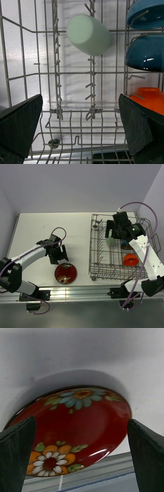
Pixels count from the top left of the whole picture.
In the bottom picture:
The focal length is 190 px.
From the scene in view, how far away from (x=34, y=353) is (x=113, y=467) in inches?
10.73

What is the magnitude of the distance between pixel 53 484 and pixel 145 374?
0.236 meters

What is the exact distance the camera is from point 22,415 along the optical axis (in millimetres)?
177

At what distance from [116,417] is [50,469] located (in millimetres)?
120

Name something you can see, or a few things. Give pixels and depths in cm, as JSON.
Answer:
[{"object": "plate", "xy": [79, 422], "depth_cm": 22.5}]

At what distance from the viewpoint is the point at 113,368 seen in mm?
194

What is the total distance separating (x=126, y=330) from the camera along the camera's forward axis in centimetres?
16.6

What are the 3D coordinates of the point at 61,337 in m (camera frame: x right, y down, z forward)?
(-0.018, -0.062, 0.153)

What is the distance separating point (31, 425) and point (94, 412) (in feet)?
0.312

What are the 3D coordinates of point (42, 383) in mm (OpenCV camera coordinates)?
(-38, -26, 179)

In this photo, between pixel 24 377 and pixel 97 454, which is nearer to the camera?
pixel 24 377

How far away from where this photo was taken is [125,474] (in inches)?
15.58

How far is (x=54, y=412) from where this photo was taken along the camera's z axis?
201 millimetres

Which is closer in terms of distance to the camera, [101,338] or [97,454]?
[101,338]

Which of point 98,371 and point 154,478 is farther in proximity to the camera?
point 98,371

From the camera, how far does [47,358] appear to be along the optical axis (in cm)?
16.3

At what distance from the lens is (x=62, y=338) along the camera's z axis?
154mm

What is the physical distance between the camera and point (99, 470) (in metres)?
0.346
